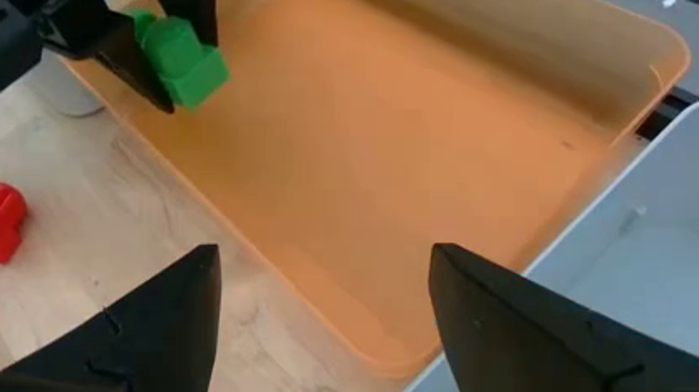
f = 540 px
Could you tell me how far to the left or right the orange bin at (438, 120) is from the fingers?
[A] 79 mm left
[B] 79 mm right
B
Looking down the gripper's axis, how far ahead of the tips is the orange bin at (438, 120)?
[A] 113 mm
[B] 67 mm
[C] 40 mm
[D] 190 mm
D
